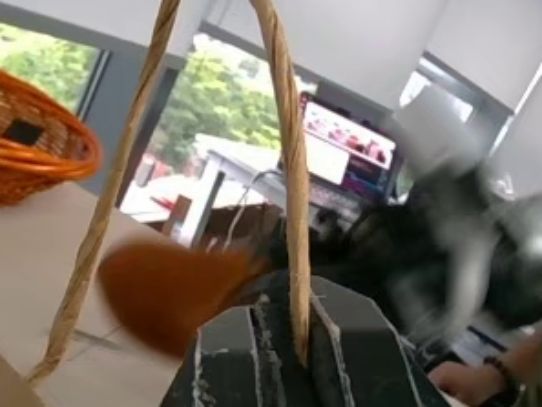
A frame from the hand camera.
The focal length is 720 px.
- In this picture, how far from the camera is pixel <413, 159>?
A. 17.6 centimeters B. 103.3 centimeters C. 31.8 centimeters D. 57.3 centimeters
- C. 31.8 centimeters
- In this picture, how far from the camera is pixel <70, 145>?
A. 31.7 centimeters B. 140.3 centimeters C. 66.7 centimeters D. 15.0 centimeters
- C. 66.7 centimeters
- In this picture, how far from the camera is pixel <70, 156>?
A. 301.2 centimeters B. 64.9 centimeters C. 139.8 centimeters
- B. 64.9 centimeters
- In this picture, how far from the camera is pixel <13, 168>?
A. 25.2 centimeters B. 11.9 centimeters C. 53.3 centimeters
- C. 53.3 centimeters
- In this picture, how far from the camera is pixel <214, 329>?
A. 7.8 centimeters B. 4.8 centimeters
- A. 7.8 centimeters
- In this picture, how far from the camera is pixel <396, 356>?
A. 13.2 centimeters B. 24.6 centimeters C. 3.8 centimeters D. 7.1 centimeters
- D. 7.1 centimeters
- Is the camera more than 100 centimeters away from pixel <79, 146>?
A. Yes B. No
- B. No
